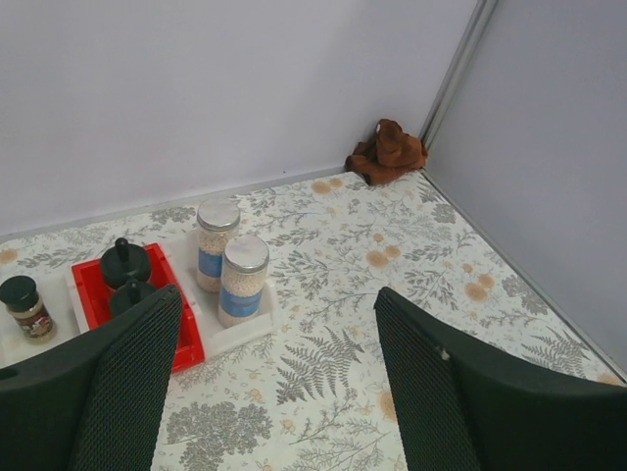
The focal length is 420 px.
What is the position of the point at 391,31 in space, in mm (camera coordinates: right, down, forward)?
(138, -363, 762)

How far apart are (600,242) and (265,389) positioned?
62.2 cm

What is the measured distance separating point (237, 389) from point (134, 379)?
0.50m

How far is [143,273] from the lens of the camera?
0.53 metres

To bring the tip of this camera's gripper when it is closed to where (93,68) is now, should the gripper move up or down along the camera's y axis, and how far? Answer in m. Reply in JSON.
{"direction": "up", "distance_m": 0.247}

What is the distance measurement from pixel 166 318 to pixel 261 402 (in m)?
0.47

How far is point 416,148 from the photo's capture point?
93.9 centimetres

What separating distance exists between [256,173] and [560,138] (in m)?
0.56

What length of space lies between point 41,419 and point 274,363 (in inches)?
22.05

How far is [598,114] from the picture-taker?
0.71 metres

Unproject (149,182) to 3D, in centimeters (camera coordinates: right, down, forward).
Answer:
(-29.3, -9.5, 73.3)

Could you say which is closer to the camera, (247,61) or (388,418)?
(388,418)

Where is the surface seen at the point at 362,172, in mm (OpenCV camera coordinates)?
(106, -137, 926)

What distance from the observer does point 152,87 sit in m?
0.61

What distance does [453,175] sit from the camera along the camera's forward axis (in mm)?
988

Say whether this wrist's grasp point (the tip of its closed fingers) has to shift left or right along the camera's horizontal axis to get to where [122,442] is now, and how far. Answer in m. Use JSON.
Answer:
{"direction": "left", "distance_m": 0.031}

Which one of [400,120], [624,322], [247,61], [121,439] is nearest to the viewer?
[121,439]

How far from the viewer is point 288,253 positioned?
2.437 feet

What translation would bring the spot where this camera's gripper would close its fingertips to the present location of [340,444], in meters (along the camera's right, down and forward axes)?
(0.046, 0.248, 0.393)

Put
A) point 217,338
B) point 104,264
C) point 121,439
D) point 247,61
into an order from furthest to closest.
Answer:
point 247,61 > point 217,338 > point 104,264 > point 121,439

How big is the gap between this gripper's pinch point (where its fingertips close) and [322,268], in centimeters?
59.0

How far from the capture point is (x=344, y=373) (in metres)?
0.61

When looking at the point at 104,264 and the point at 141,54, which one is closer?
the point at 104,264

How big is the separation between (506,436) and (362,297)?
0.65 metres

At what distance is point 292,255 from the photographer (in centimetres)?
74.2

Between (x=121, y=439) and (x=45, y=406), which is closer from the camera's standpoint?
(x=45, y=406)

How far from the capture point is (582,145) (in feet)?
2.43
